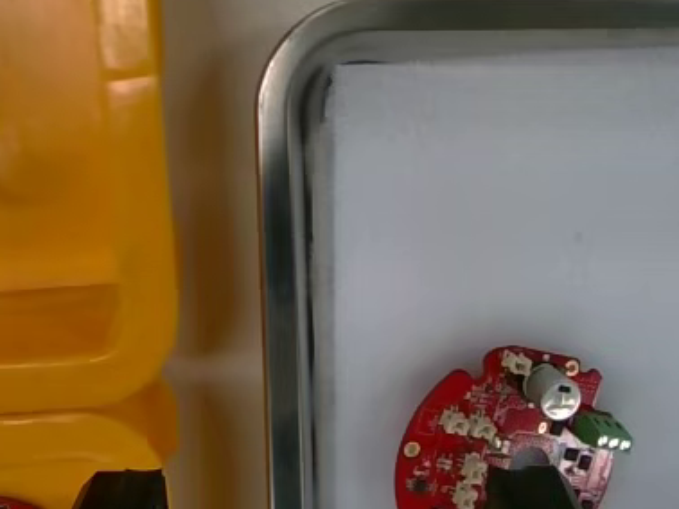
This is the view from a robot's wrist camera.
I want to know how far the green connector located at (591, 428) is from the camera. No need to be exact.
27 centimeters or so.
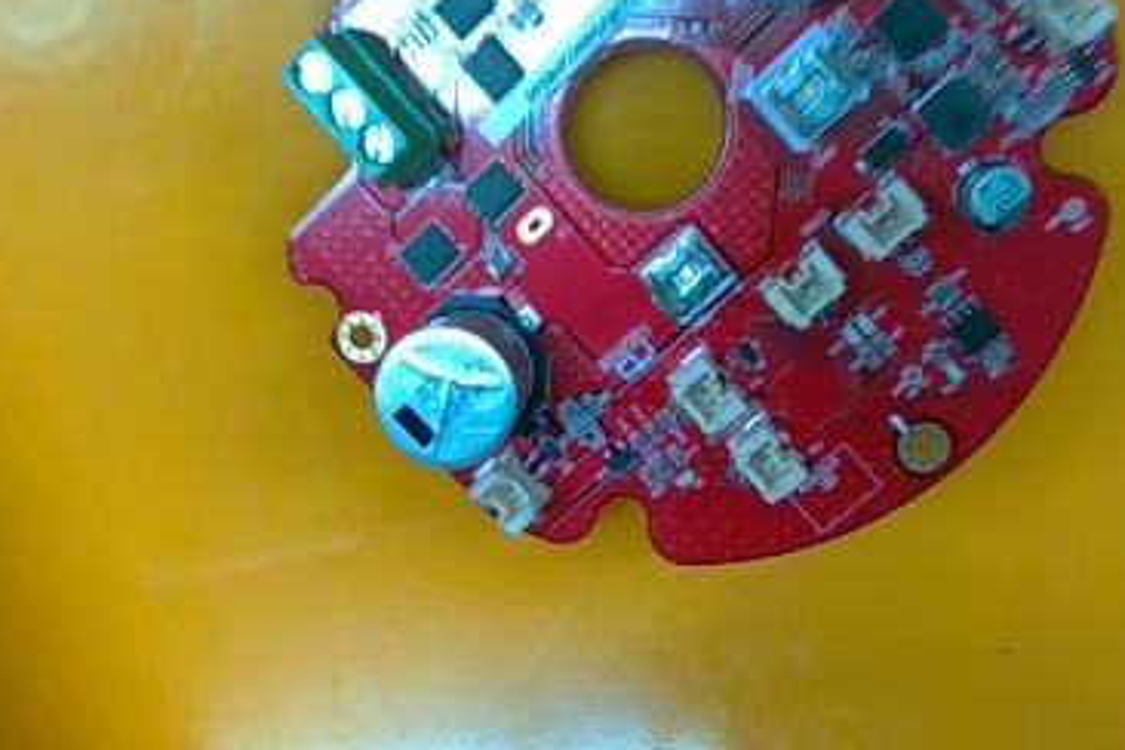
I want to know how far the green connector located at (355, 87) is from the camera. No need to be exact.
13 centimeters or so.
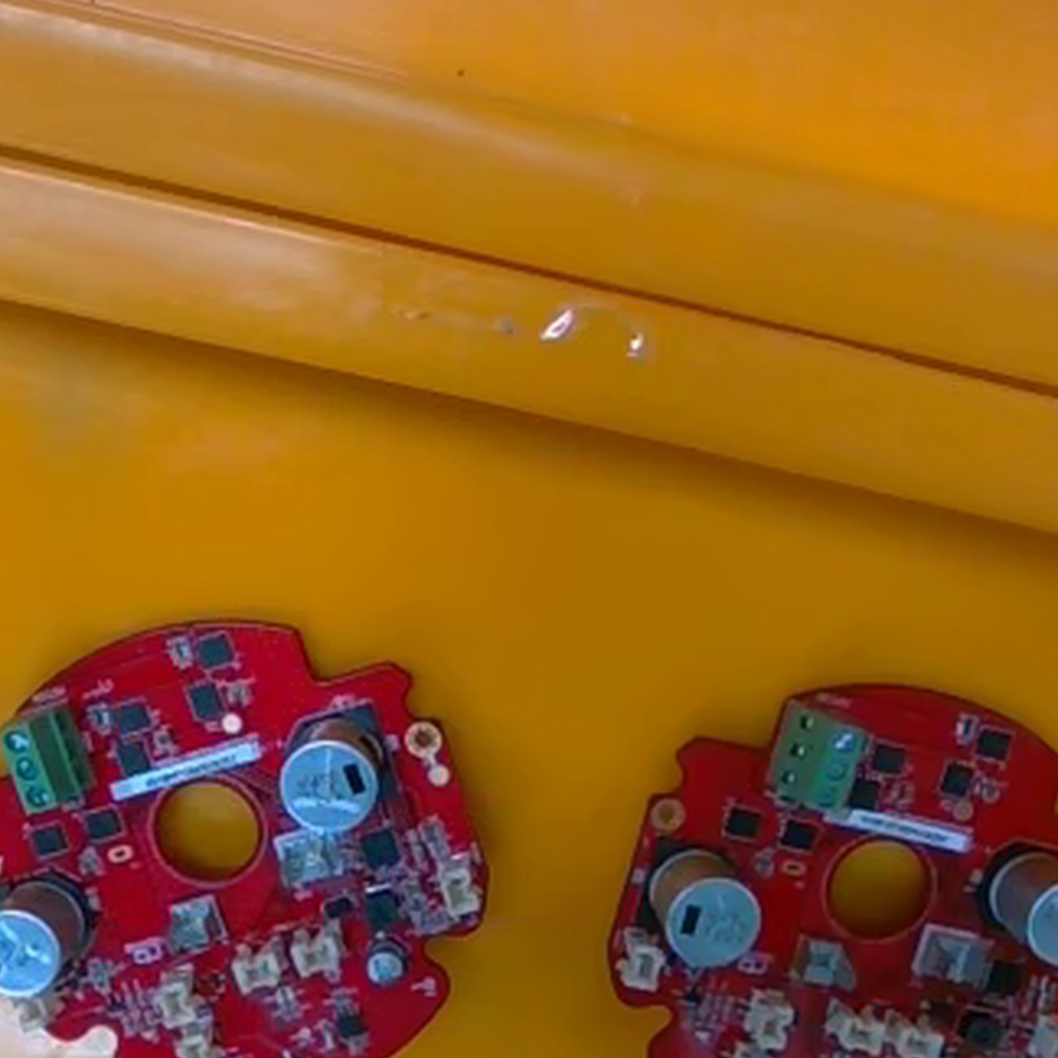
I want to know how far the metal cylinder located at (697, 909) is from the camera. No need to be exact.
21 centimeters or so.
